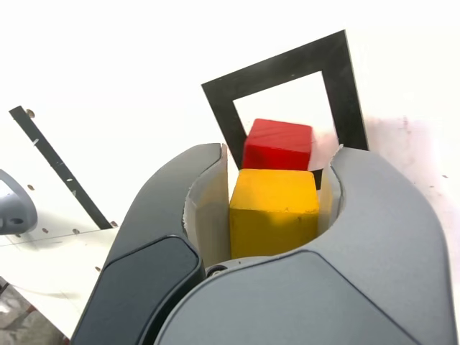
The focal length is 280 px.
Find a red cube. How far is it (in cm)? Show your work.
Location: (277, 144)
Endpoints: (244, 143), (311, 146)
Size in pixels = sqrt((311 - 244)^2 + (146 - 143)^2) = 67 px
Real size ≈ 4.1 cm
Depth = focal length * real size / size in pixels = 280 * 4.1 / 67 = 17.1 cm
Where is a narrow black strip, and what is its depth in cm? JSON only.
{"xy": [49, 157], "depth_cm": 27.9}
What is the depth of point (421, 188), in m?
0.200
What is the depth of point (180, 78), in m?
0.201
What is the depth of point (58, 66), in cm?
22.1
